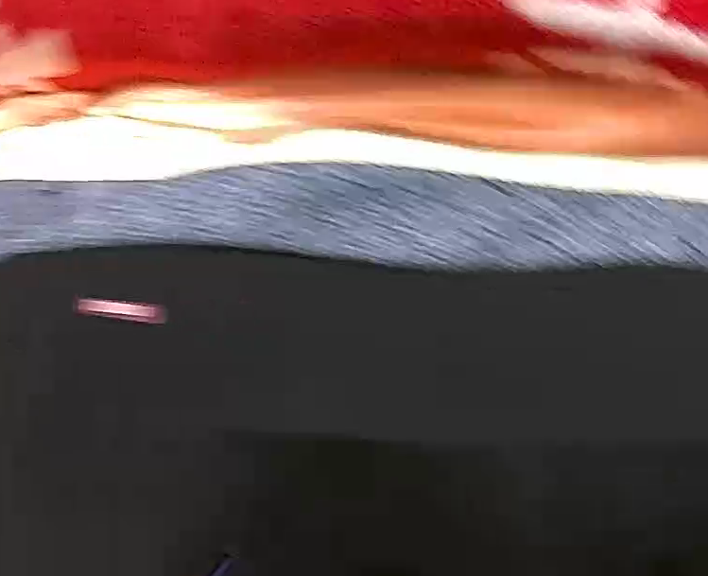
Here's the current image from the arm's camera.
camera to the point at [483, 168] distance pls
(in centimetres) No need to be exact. 24 centimetres or so.
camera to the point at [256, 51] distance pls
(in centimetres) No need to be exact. 23 centimetres or so.
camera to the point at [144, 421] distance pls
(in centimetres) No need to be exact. 22 centimetres or so.
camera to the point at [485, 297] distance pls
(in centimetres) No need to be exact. 21 centimetres or so.
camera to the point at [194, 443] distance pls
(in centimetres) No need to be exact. 21 centimetres or so.
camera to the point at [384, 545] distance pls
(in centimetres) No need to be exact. 18 centimetres or so.
